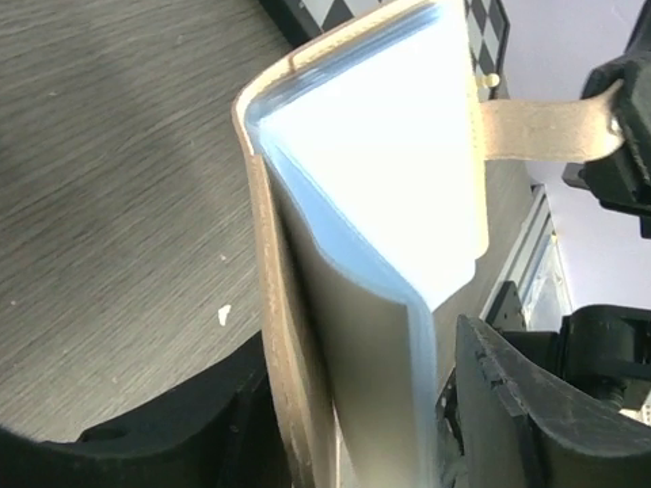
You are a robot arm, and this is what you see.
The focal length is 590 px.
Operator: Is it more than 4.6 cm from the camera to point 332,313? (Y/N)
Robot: Y
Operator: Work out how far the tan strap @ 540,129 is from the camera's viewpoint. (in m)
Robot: I'd say 0.176 m.
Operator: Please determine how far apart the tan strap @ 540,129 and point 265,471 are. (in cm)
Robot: Roughly 13.4 cm in a straight line.
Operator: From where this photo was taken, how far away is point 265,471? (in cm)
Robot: Roughly 8.9 cm from the viewpoint.
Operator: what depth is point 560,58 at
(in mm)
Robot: Approximately 654 mm.
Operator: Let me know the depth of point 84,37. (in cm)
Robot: It's about 24.2 cm away.
